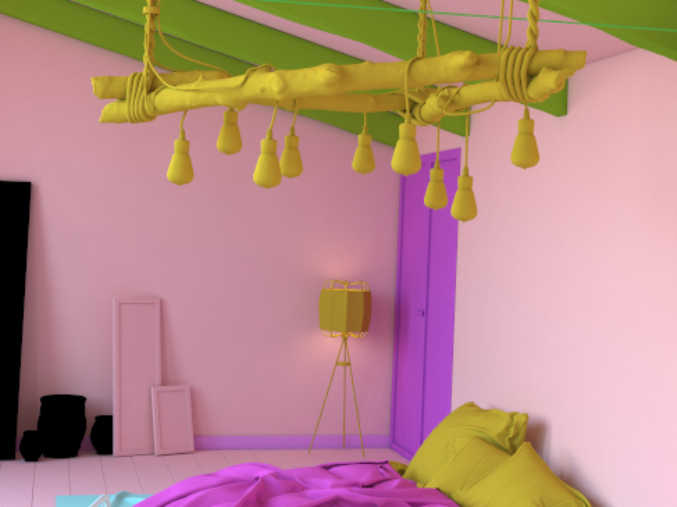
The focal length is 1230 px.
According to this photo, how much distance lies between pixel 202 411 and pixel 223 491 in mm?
3632

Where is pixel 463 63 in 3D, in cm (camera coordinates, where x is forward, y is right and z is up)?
(403, 41, 63)

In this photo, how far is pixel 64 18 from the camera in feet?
33.5

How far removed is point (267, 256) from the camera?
10.8m

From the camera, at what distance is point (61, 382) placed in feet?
34.1

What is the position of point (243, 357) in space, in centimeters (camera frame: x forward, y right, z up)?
(1074, -81, -89)

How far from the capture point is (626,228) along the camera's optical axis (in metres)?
6.58

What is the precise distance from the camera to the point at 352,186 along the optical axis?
1091cm

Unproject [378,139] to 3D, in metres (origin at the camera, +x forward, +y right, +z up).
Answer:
(10.81, 0.36, 1.00)

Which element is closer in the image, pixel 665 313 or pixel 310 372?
pixel 665 313

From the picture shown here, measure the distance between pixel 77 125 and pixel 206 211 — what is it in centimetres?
129

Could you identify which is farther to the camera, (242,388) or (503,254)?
(242,388)

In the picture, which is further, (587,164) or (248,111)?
(248,111)

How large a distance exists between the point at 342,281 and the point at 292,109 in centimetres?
566

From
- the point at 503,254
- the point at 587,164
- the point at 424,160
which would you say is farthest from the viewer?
the point at 424,160

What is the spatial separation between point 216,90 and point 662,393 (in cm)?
294

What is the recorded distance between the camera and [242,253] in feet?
35.1

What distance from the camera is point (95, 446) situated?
10.3m

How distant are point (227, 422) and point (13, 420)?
5.87 feet

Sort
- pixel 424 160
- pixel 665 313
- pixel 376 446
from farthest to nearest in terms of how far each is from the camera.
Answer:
pixel 376 446 → pixel 424 160 → pixel 665 313

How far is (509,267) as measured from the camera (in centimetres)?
828

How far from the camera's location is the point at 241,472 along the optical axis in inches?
296

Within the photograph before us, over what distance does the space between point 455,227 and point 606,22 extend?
13.8 ft
